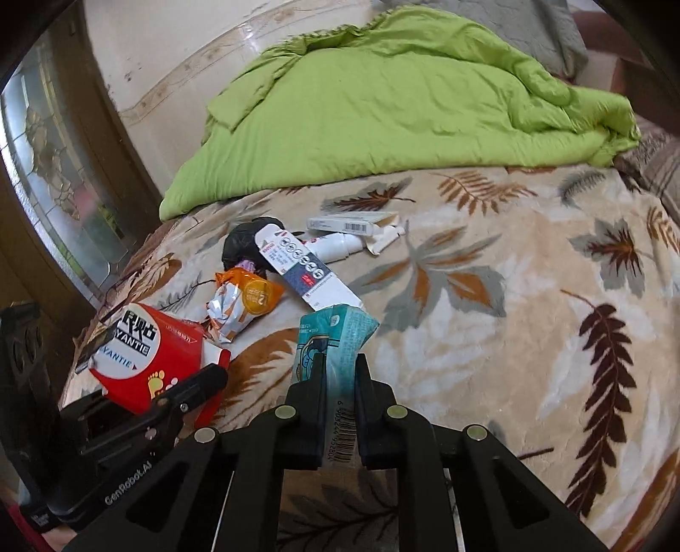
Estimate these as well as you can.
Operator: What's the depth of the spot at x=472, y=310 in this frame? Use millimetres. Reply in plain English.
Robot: Seen from the camera, the spot at x=472, y=310 lies at a depth of 188 millimetres.
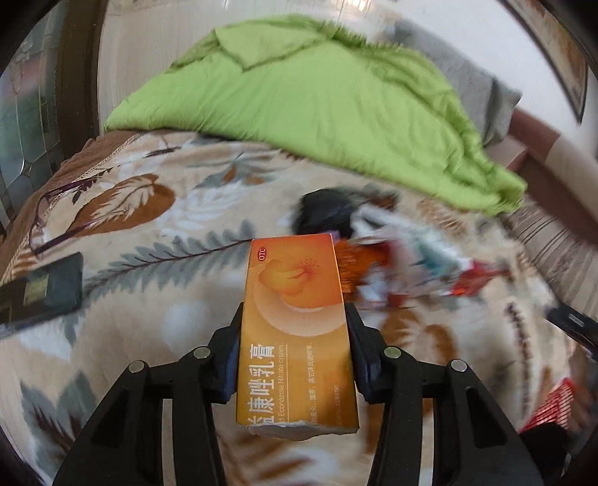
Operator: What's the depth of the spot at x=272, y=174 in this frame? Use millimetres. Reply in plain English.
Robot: Seen from the camera, the spot at x=272, y=174 lies at a depth of 366 millimetres.
